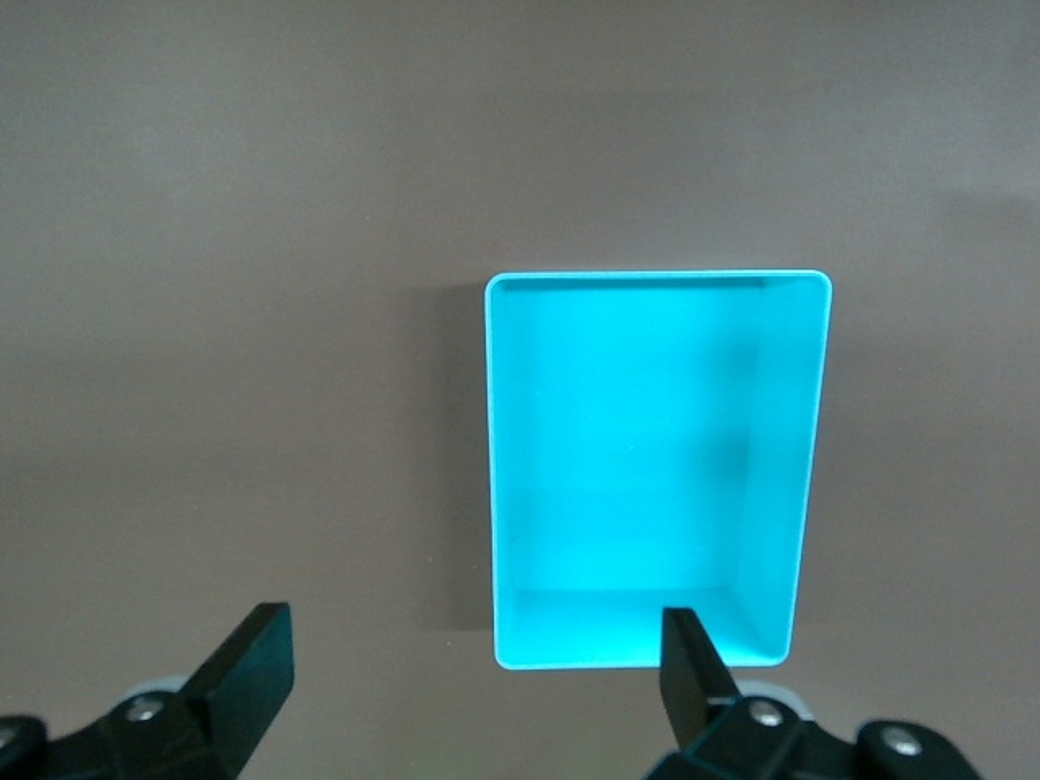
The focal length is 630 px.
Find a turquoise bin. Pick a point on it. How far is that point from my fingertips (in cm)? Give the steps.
Where the fingertips would meet: pixel (482, 621), depth: about 16.4 cm
Turquoise bin: pixel (655, 394), depth: about 55.4 cm
Ahead = object depth - fingertip depth = 55.4 - 16.4 = 39.0 cm
Right of the fingertips: about 12.6 cm
Down from the fingertips: about -5.8 cm
Total distance = sqrt(ahead^2 + right^2 + down^2) = sqrt(39.0^2 + 12.6^2 + (-5.8)^2) = 41.4 cm
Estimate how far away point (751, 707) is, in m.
0.106
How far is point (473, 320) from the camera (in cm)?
53.8
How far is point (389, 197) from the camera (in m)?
0.513
